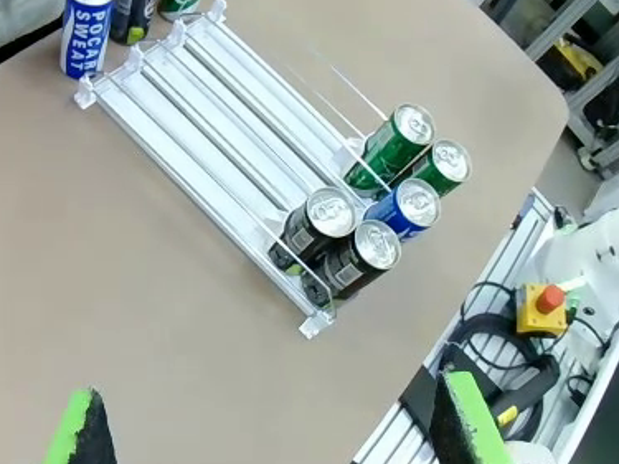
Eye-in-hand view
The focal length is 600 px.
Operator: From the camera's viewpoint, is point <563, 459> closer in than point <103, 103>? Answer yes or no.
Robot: no
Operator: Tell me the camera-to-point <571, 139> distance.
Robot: 254.5 cm
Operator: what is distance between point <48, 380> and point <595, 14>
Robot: 273.4 cm
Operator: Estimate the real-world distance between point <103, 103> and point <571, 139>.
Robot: 240.5 cm
